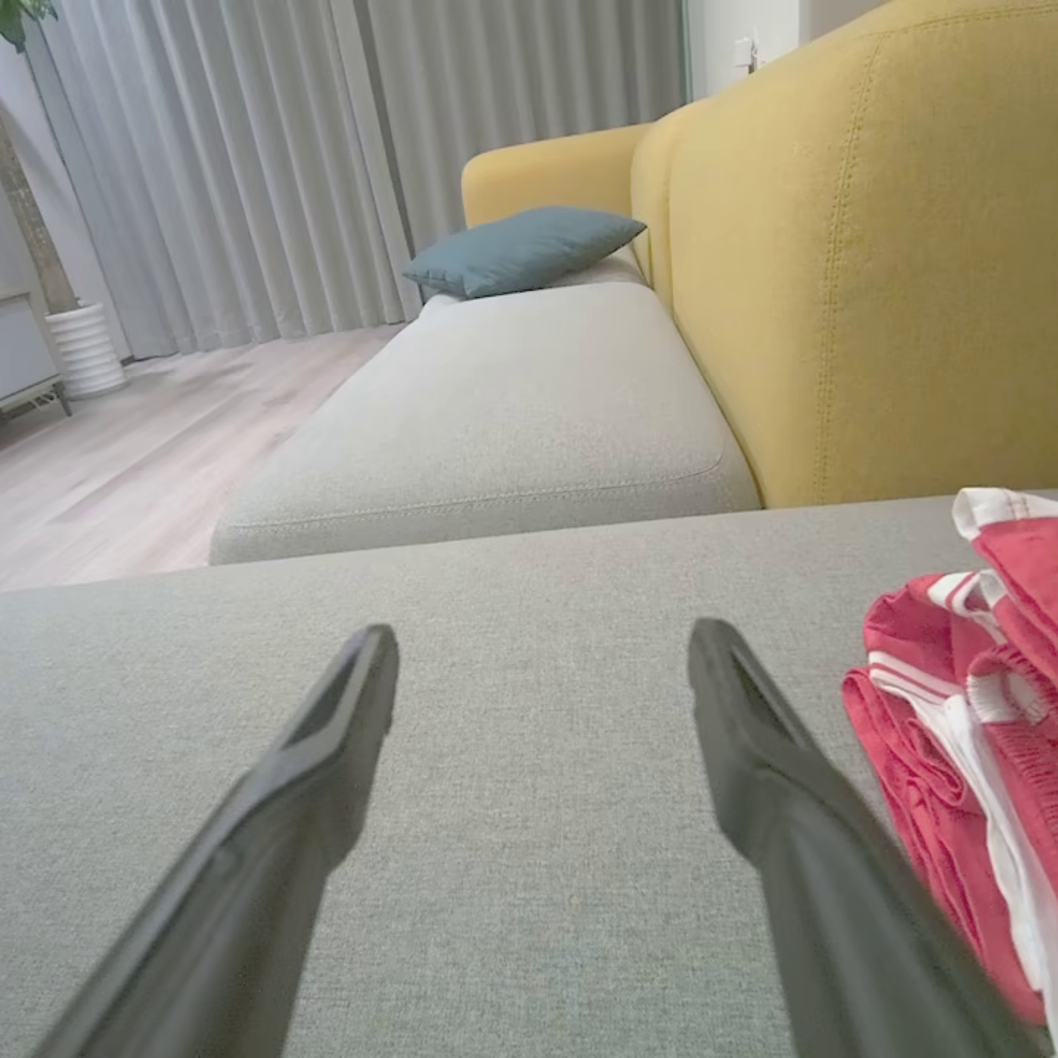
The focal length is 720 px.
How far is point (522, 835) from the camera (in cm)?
26.8
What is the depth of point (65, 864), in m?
0.291
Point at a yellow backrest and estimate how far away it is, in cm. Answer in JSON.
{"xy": [952, 193], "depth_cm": 47.4}
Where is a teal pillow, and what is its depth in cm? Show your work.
Location: (509, 254)
Opposite edges: (420, 284), (629, 217)
Size in pixels = √((629 − 420)² + (284 − 217)²) = 219 px
Actual size ≈ 52.9 cm
Distance = focal length × actual size / size in pixels = 720 × 52.9 / 219 = 173.9 cm
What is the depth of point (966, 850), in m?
0.225
